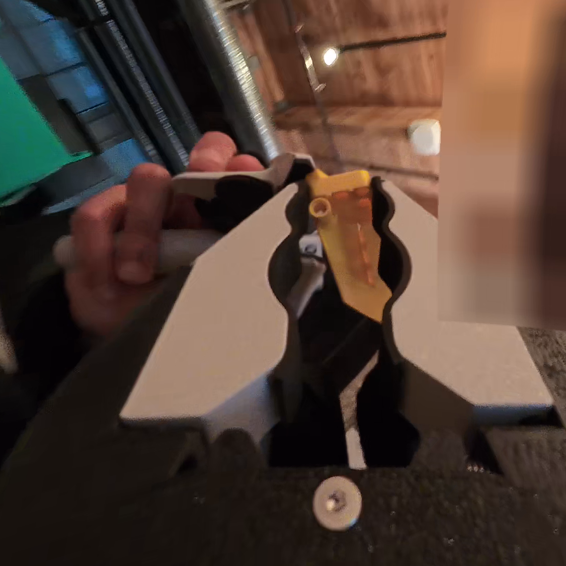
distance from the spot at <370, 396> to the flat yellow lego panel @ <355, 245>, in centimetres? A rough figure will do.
15 cm
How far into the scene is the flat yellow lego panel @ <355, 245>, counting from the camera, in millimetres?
141 mm
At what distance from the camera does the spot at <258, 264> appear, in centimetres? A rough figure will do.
10 cm
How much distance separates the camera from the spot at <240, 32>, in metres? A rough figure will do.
3.98 m
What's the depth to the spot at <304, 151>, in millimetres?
4782 mm
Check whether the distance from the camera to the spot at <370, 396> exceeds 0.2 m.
yes
